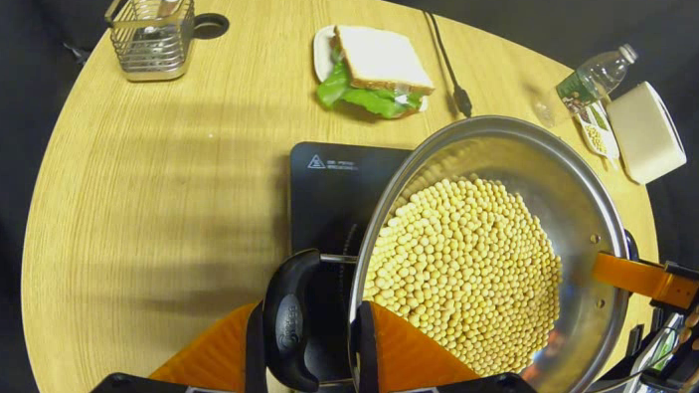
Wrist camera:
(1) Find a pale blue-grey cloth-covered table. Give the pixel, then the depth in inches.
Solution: Not found
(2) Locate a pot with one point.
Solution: (490, 258)
